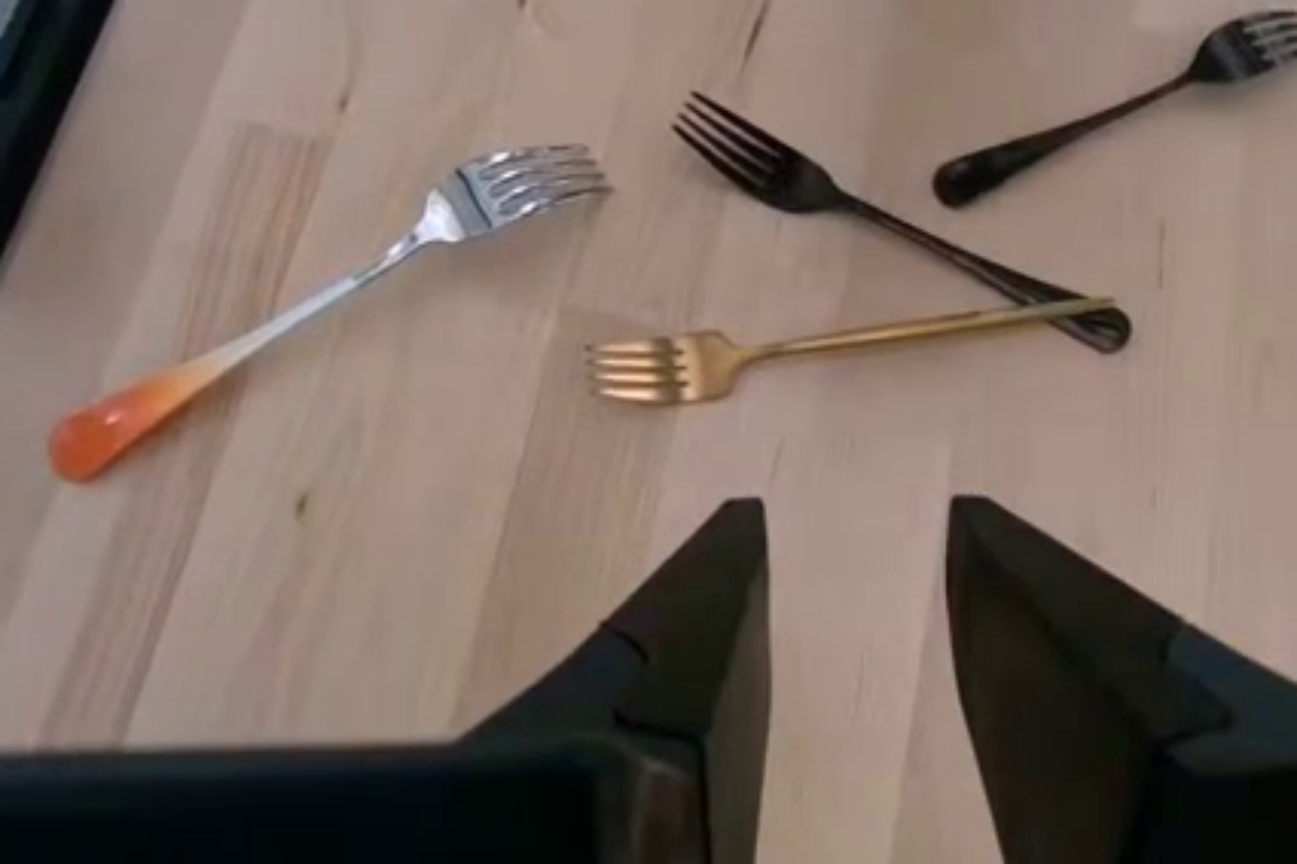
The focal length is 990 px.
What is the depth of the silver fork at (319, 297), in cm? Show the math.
True size ≈ 19.8 cm
Endpoints: (50, 447), (583, 151)
Size in the image = √((583 − 50)² + (447 − 151)²) = 610 px
Distance = focal length × true size / size in the image = 990 × 19.8 / 610 = 32.1 cm
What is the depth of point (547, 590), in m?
0.318
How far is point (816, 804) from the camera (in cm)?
30.7
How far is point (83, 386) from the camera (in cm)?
32.4
